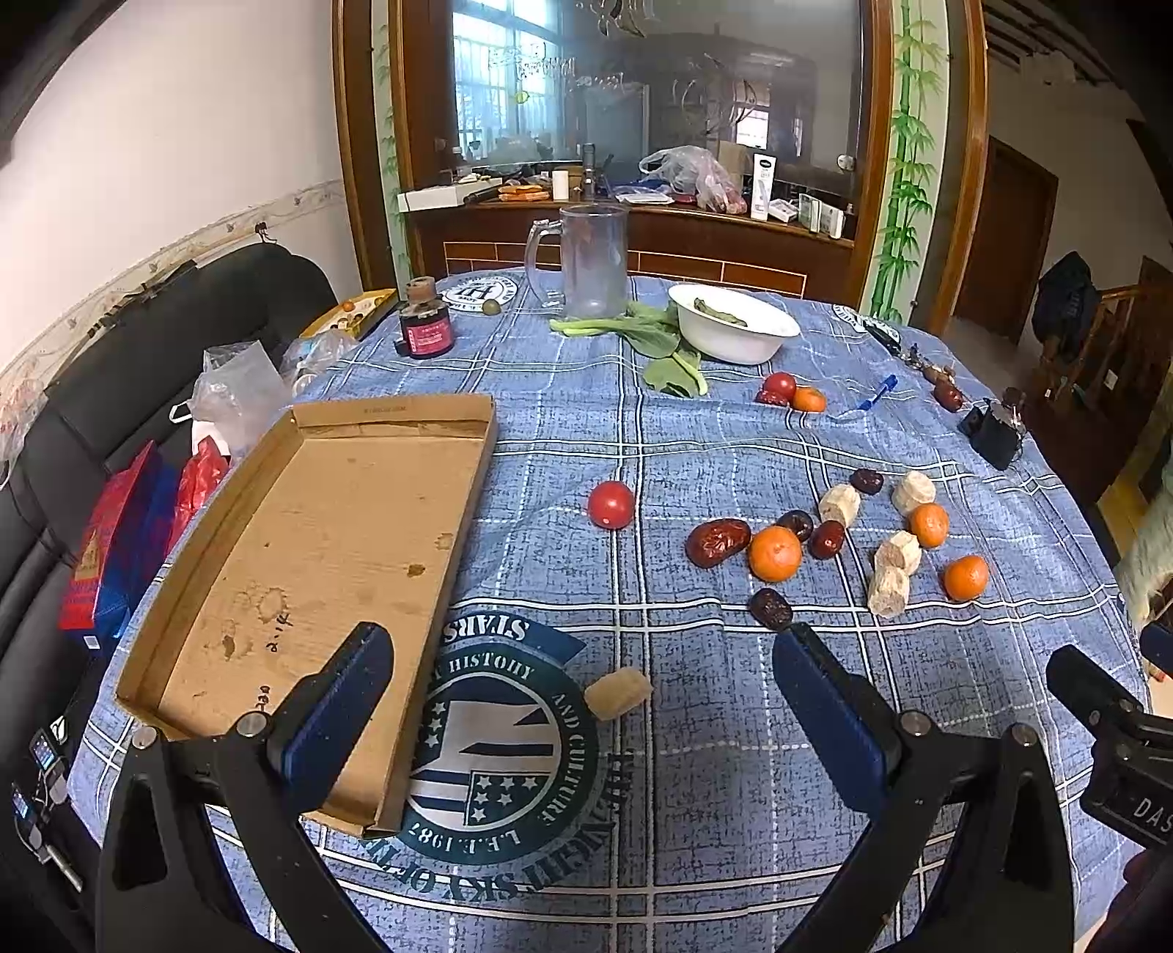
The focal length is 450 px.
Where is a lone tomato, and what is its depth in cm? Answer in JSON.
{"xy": [611, 504], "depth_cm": 28.0}
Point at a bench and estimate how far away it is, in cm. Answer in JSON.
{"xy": [719, 792], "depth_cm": 16.9}
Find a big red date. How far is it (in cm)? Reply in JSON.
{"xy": [717, 543], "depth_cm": 25.4}
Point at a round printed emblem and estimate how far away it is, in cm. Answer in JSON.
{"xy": [499, 734], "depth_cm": 19.5}
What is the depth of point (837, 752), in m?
0.067
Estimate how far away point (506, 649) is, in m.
0.227
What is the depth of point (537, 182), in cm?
99.0
